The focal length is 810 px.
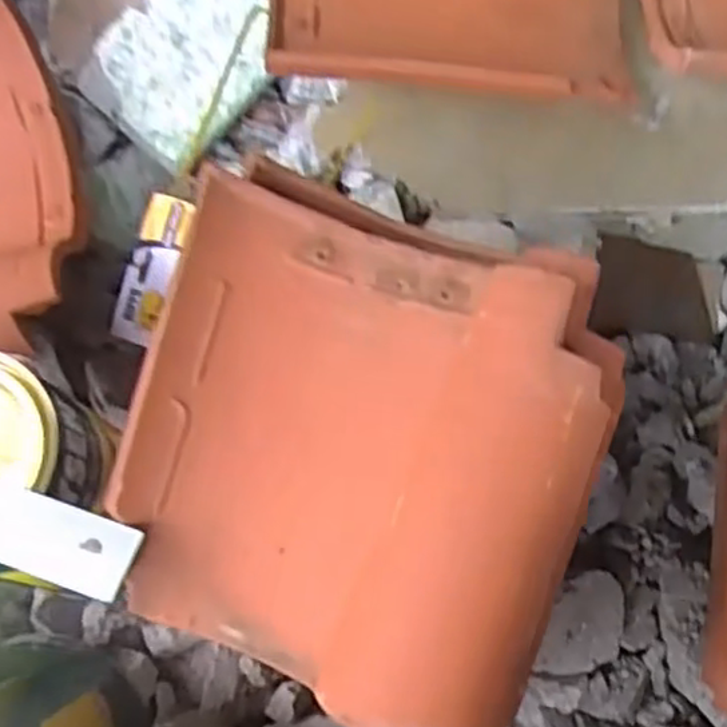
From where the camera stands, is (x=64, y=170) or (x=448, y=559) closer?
(x=448, y=559)

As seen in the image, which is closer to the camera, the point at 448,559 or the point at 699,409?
the point at 448,559

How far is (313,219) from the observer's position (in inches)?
25.15

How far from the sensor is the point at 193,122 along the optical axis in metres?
0.934

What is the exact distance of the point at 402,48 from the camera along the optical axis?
80.4cm

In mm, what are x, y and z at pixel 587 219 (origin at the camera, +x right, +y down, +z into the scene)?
(219, -135, 803)

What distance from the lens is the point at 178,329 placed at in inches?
24.64

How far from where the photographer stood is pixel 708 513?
0.706 meters

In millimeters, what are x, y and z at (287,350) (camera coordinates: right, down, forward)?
(-49, -4, 631)

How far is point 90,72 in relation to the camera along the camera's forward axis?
941mm

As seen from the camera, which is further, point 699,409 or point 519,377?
point 699,409

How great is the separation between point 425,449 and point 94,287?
1.695ft

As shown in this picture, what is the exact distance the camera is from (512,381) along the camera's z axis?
53.1cm

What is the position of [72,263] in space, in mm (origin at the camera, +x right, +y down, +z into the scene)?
(-280, -86, 952)

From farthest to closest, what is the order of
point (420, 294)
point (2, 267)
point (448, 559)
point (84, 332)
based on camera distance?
point (84, 332), point (2, 267), point (420, 294), point (448, 559)

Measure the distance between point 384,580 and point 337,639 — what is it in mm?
58

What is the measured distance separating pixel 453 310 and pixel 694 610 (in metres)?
0.361

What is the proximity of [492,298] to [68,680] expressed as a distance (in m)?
0.535

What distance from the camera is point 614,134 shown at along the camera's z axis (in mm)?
768

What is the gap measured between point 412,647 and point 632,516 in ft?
0.984

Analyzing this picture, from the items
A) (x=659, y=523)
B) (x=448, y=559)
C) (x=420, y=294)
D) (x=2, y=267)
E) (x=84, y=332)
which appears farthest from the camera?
(x=84, y=332)

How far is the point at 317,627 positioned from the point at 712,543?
366 mm

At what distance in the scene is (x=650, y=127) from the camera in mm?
798
